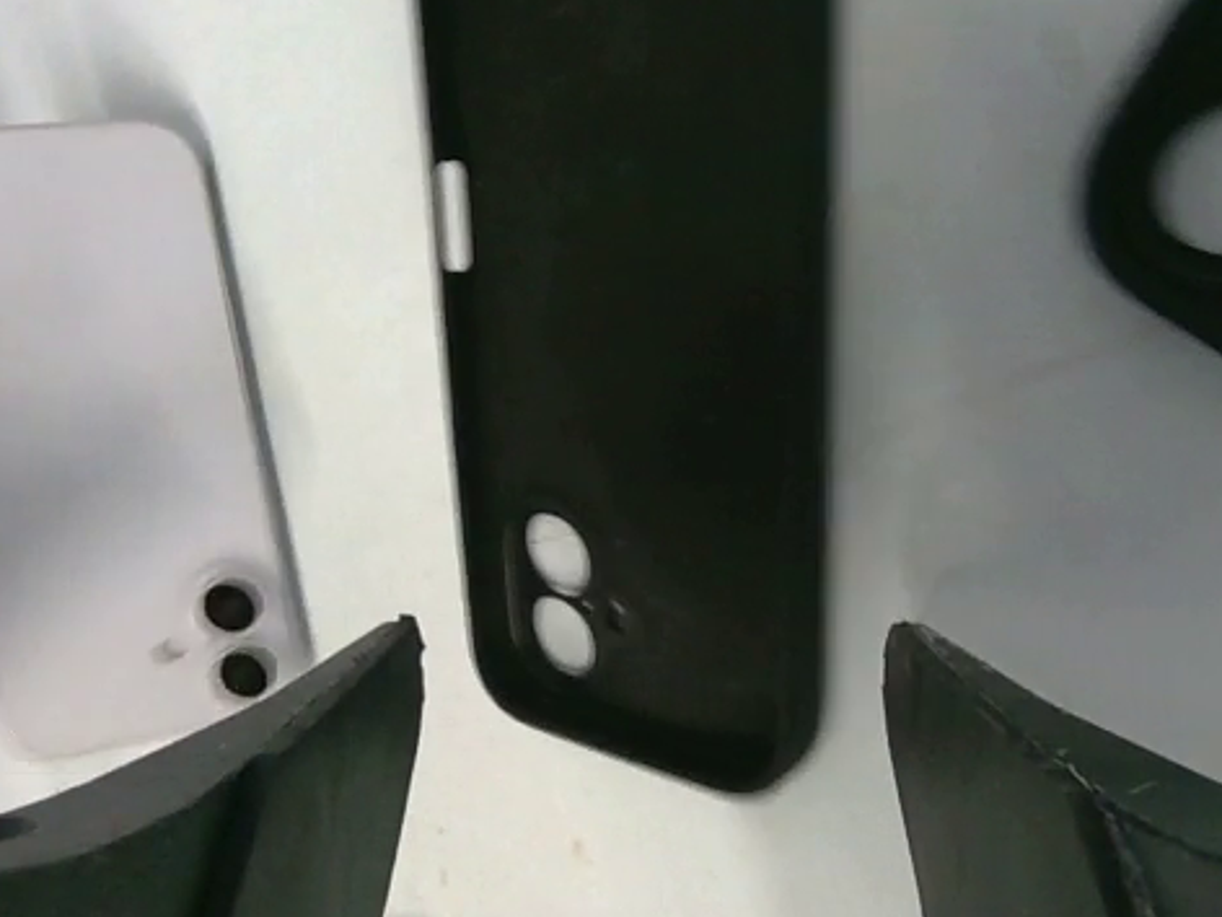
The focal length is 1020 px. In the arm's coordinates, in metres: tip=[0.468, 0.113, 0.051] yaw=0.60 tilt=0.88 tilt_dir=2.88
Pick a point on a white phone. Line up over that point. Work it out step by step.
White phone: at (47, 262)
Spot straight below the gripper: (756, 596)
Offset right in the picture: about -0.177 m
Offset up in the picture: about 0.056 m
Picture right, in the arm's axes = (cos(yaw), sin(yaw)) = (cos(0.60), sin(0.60)) = (0.825, 0.565)
Picture up, in the arm's axes = (-sin(yaw), cos(yaw)) = (-0.565, 0.825)
Move = offset right * picture right + offset up * picture up = -0.177 * (0.825, 0.565) + 0.056 * (-0.565, 0.825) = (-0.178, -0.054) m
Goal = tip + move = (0.468, 0.113) + (-0.178, -0.054) = (0.290, 0.059) m
Distance to move = sqrt((-0.178)^2 + (-0.054)^2) = 0.186 m
Lined up already (within 0.02 m)? 0.186 >= 0.02, so no
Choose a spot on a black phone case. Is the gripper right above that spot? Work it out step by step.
Black phone case: at (630, 94)
Spot straight below the gripper: (756, 596)
Offset right in the picture: about -0.021 m
Offset up in the picture: about 0.080 m
Picture right, in the arm's axes = (cos(yaw), sin(yaw)) = (cos(0.60), sin(0.60)) = (0.825, 0.565)
Picture up, in the arm's axes = (-sin(yaw), cos(yaw)) = (-0.565, 0.825)
Move = offset right * picture right + offset up * picture up = -0.021 * (0.825, 0.565) + 0.080 * (-0.565, 0.825) = (-0.063, 0.054) m
Goal = tip + move = (0.468, 0.113) + (-0.063, 0.054) = (0.405, 0.167) m
Distance to move = sqrt((-0.063)^2 + 0.054^2) = 0.083 m
Lined up (within 0.02 m)? 0.083 >= 0.02, so no
